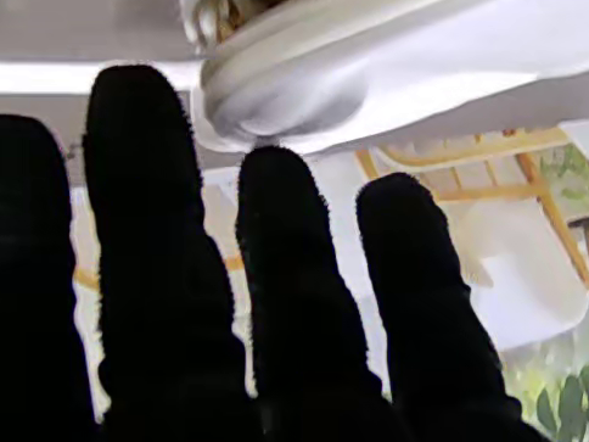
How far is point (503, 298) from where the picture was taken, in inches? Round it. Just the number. 27
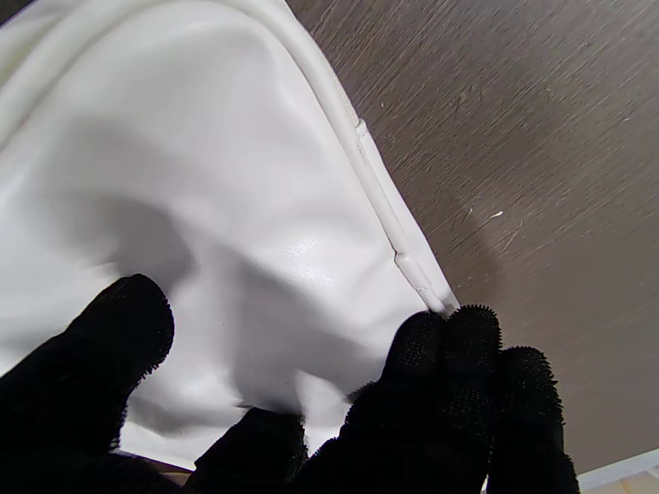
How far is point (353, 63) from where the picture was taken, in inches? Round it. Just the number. 5
